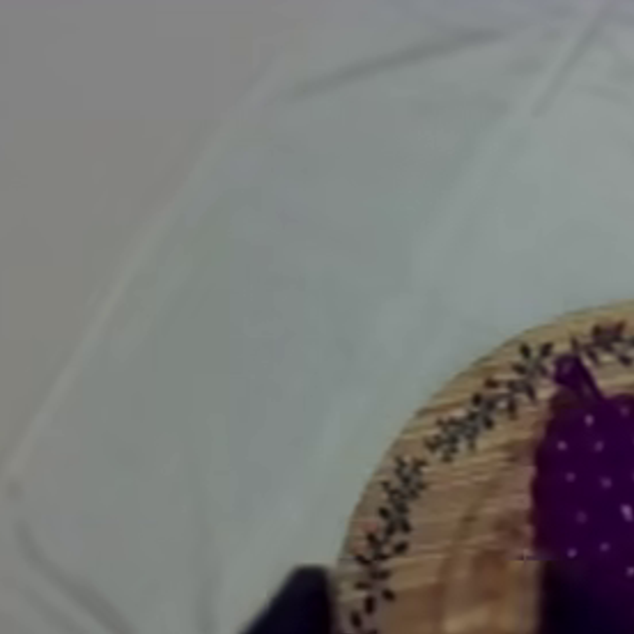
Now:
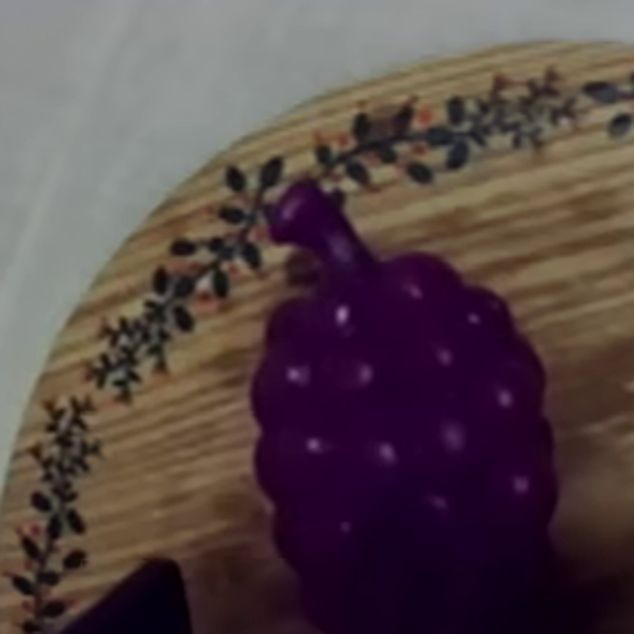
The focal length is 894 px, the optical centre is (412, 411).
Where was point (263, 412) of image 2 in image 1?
[541, 463]
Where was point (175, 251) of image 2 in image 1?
[486, 385]
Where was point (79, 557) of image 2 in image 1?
[403, 546]
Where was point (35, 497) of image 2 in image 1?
[380, 510]
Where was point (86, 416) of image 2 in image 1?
[421, 468]
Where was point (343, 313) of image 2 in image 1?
[589, 418]
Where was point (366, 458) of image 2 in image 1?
[596, 487]
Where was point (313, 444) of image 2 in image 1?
[570, 476]
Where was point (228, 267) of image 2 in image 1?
[517, 397]
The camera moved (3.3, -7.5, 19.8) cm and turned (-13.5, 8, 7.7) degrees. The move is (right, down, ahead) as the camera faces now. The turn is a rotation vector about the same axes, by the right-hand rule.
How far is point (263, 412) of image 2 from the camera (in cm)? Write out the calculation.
Same point in image 1: (541, 463)
Lens distortion: small
With the camera's turn undone = (541, 463) rotated by (13.5, -8, -7.7) degrees = (408, 242)
Shift in y = 242 − 412 = -170 px
Pixels from centre = 242 − 411 = -169 px
Depth = (focal length × move down − pixels from centre × move ahead) ÷ shift = (894 × (-7.5) − (-169) × 19.8) ÷ (-170) = (-6705 − (-3346.2)) ÷ (-170) = -3358.8 ÷ (-170) = 19.8 cm
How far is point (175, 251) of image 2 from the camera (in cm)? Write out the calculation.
Same point in image 1: (486, 385)
Lens distortion: too large to triangulate
Estimated depth ≈ 24.1 cm
